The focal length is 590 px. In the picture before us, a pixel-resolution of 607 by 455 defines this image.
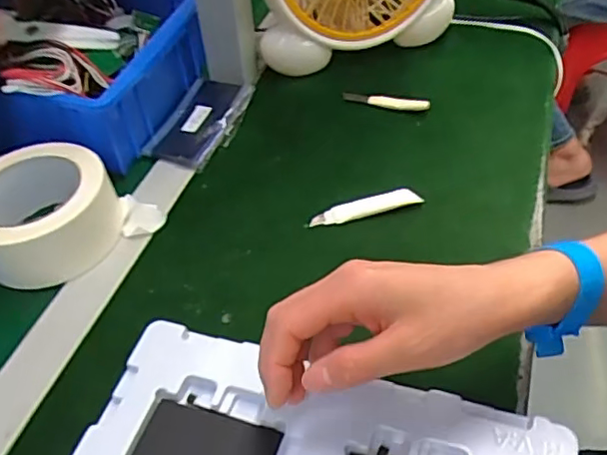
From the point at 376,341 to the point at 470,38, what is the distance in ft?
1.57

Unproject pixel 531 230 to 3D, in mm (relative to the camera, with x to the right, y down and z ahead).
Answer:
(182, 3, 468)

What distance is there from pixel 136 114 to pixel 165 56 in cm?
7.0

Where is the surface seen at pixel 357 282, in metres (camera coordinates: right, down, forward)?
(0.027, 0.028, 0.295)

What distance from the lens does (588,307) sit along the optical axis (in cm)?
33.8

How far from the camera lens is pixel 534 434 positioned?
1.111ft

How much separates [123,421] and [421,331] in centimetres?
19.5

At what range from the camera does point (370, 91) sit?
59.0 cm

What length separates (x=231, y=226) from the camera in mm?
493

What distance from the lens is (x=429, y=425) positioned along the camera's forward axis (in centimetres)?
34.8

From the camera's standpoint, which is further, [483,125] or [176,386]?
[483,125]

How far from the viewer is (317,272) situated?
0.45 meters

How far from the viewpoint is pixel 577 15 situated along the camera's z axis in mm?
1227

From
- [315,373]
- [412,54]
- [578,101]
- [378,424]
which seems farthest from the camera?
[578,101]

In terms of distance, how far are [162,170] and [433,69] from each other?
305 millimetres

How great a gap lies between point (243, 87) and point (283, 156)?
9.3cm

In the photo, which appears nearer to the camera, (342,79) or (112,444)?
(112,444)

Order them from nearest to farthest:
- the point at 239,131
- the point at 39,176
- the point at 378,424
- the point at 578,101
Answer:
the point at 378,424 < the point at 39,176 < the point at 239,131 < the point at 578,101

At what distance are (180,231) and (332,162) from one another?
0.14 meters

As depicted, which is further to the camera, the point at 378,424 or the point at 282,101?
the point at 282,101

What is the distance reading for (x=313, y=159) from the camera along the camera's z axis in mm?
530

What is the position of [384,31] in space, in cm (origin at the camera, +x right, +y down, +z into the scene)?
(8.5, -20.6, 62.1)

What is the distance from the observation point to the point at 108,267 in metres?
0.46
